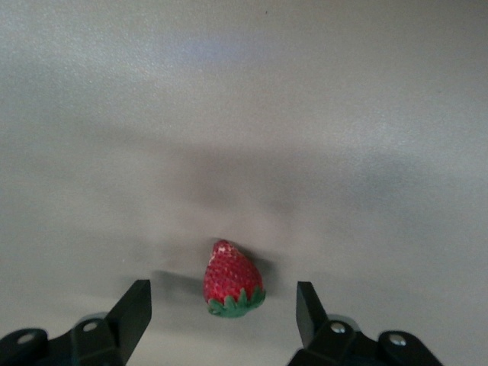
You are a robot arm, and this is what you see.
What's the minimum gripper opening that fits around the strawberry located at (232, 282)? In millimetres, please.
29
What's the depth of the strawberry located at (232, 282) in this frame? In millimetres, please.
140
